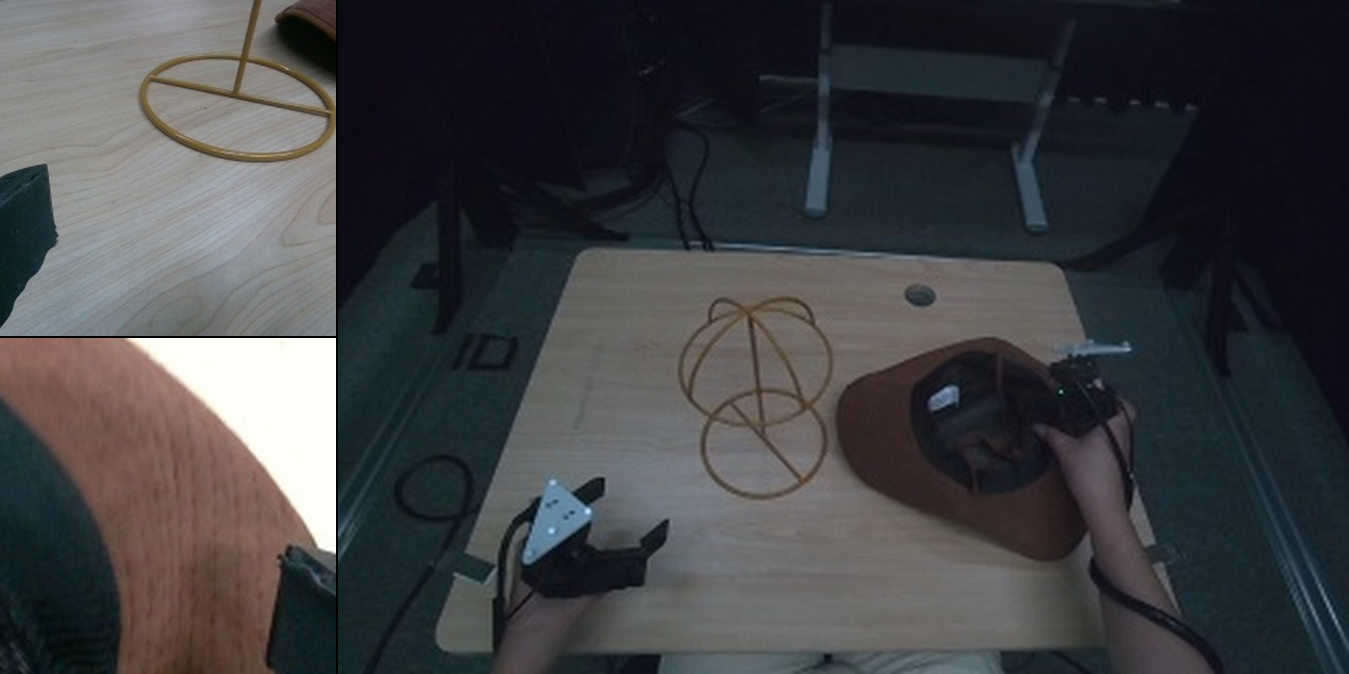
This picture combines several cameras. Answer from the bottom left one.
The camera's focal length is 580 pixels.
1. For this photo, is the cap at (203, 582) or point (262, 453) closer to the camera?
The cap at (203, 582).
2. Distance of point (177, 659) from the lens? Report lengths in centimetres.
Close to 12.1cm.
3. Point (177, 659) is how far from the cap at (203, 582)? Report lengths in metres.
They're about 0.017m apart.
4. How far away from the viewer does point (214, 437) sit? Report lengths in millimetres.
Close to 137mm.
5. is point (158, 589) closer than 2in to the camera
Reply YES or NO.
NO
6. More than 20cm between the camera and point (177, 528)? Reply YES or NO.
NO
